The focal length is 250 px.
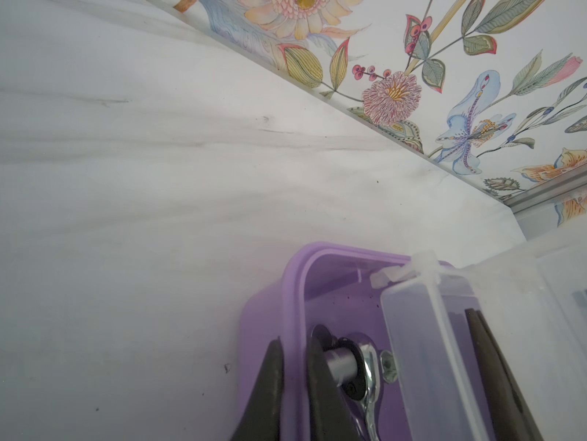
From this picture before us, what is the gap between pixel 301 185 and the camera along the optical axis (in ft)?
0.763

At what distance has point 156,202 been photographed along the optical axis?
15.8cm

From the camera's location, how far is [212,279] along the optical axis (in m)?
0.157

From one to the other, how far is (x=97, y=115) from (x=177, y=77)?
0.075 metres

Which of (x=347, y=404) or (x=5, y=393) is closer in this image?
(x=5, y=393)

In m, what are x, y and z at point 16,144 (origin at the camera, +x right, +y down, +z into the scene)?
(-0.149, -0.038, 0.133)

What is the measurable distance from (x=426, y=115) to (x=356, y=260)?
1.211ft

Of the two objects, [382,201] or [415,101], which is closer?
[382,201]

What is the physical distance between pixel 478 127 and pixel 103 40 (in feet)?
1.692

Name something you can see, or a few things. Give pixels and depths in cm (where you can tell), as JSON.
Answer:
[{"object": "white desk", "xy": [99, 191], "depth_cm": 14.4}, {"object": "lilac case", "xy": [270, 305]}, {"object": "socket", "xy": [341, 360], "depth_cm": 13.9}, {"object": "ratchet", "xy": [369, 374], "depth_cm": 14.4}]

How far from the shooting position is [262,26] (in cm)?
28.8

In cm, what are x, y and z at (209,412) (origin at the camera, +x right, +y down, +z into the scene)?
(-4.3, 9.3, 13.0)

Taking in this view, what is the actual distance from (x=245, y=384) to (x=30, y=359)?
3.73 inches

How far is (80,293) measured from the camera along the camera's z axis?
4.82 inches

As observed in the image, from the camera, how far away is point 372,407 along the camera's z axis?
14.7 centimetres

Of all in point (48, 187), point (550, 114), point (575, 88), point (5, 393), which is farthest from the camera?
point (550, 114)

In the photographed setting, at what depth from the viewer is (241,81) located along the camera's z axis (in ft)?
0.825

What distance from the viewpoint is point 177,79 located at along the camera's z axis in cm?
20.9
